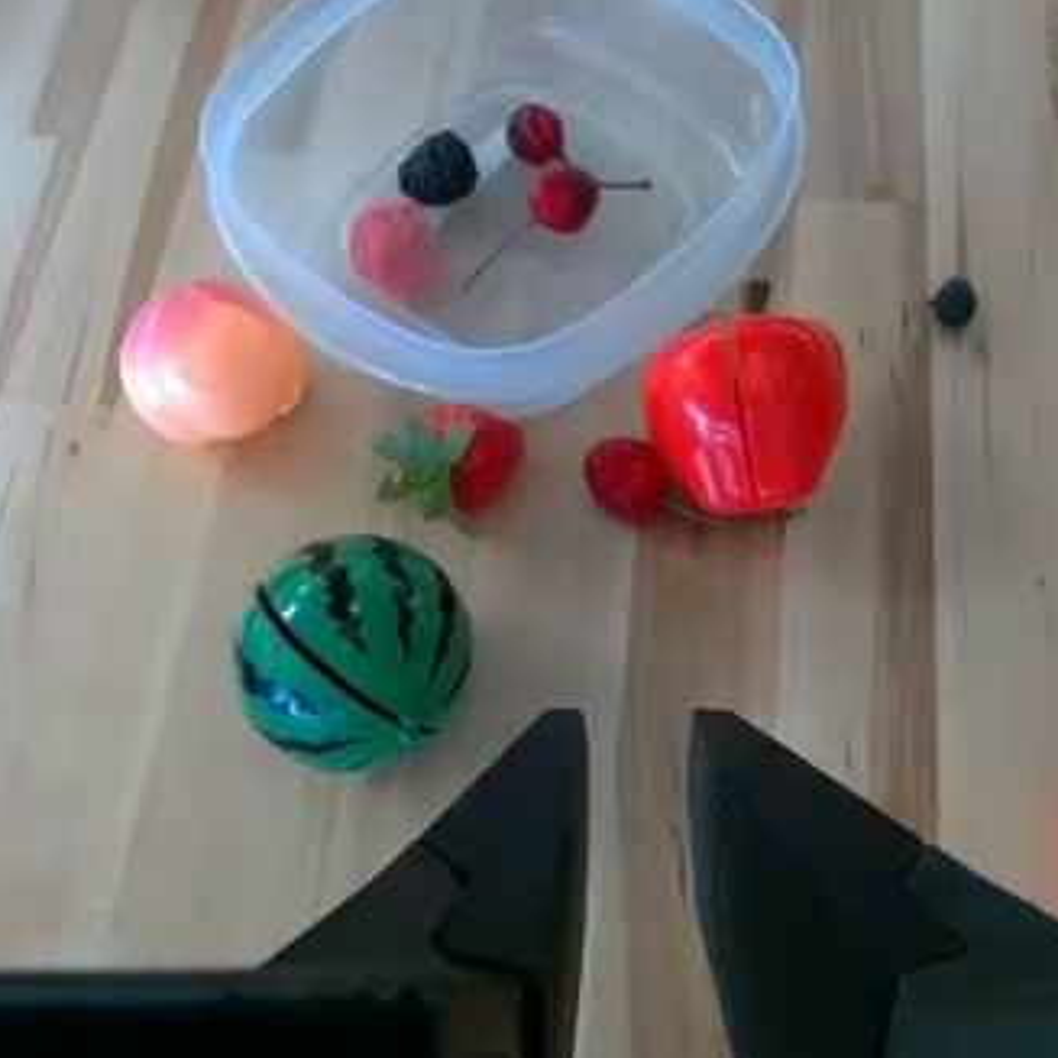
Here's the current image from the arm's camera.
Pick the farther one: the striped green ball seen at (354, 632) or the strawberry seen at (457, 448). Reply in plain English.
Between the striped green ball seen at (354, 632) and the strawberry seen at (457, 448), the one lying at greater depth is the strawberry.
Ignore everything else; how wide is the orange ball seen at (211, 351)? No need to be exact. Reply in plain English.
The orange ball seen at (211, 351) measures 5 centimeters across.
What is the distance between the orange ball seen at (211, 351) and the strawberry seen at (457, 448), measured point to point? No need to be exact. Reply in plain English.
distance from the orange ball seen at (211, 351) to the strawberry seen at (457, 448) is roughly 8 centimeters
How wide does the strawberry seen at (457, 448) measure? No need to be exact. Reply in plain English.
A grasp on the strawberry seen at (457, 448) requires a jaw opening of about 4 centimeters.
